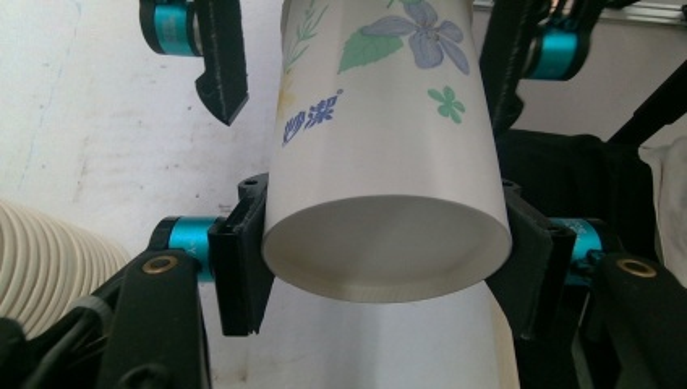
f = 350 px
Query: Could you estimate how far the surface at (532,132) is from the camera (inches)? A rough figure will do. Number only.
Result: 17
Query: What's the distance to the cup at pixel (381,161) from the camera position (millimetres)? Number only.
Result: 62
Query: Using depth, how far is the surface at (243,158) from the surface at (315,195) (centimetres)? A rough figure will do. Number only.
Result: 19
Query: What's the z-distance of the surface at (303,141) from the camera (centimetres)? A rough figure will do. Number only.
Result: 7
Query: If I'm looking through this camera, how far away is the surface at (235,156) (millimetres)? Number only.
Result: 241
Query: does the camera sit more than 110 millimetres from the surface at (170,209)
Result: yes
